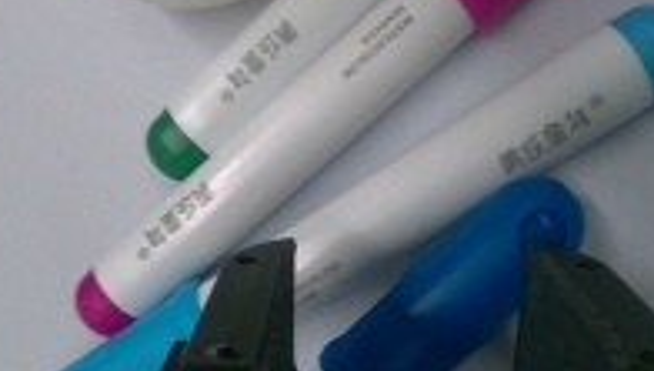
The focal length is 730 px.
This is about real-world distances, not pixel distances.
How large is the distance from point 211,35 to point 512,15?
0.06 meters

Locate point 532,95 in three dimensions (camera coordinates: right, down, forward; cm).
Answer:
(3.3, -1.4, 11.7)

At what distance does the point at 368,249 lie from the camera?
0.12 metres

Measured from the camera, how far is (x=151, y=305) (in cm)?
13.3

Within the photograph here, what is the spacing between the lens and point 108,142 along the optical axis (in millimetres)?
157

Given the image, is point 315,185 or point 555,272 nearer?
point 555,272

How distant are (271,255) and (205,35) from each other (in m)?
0.08

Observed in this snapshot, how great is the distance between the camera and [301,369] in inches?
5.15

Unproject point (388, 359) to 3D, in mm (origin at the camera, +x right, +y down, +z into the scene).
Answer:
(10, 28, 113)

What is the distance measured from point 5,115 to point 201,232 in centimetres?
6.8

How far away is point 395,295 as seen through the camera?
0.382ft

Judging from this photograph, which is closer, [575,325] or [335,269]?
[575,325]

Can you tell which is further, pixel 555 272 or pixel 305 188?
pixel 305 188

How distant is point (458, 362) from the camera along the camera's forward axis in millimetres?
115

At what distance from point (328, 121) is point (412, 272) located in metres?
0.03

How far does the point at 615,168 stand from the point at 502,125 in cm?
2.1

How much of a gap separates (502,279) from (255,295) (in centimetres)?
4.6

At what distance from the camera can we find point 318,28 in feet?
0.43

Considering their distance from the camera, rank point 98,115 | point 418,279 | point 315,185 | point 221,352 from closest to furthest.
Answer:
point 221,352, point 418,279, point 315,185, point 98,115

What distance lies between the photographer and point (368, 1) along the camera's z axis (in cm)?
13.1

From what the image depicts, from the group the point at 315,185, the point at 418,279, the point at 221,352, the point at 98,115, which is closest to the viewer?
the point at 221,352

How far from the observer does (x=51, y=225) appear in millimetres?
158

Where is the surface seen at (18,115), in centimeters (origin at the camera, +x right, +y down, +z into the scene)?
(-7.0, -1.6, 16.8)
